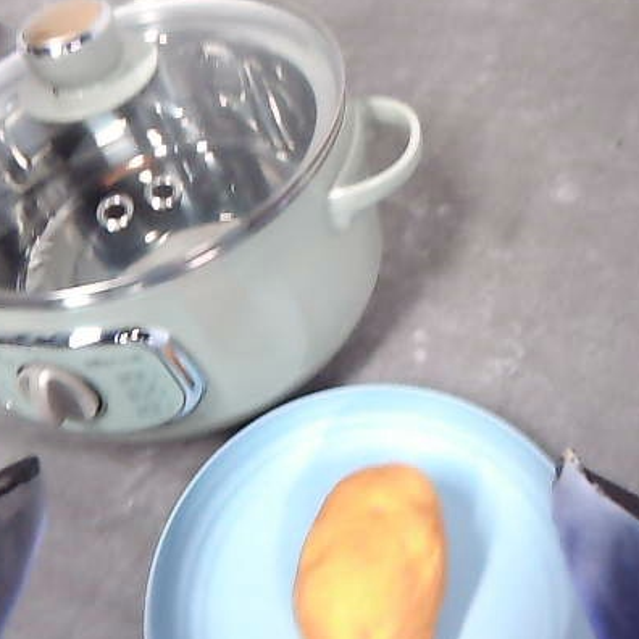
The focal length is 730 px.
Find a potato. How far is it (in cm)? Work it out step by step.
Pixel: (373, 557)
Endpoints: (300, 558), (443, 589)
Apparent size = √((443 - 300)² + (589 - 558)²) = 146 px
True size ≈ 5.9 cm
Distance = focal length × true size / apparent size = 730 × 5.9 / 146 = 29.5 cm
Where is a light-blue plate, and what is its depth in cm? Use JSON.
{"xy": [208, 584], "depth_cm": 35.2}
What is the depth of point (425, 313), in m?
0.430
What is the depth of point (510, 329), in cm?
41.0
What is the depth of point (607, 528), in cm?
9.0
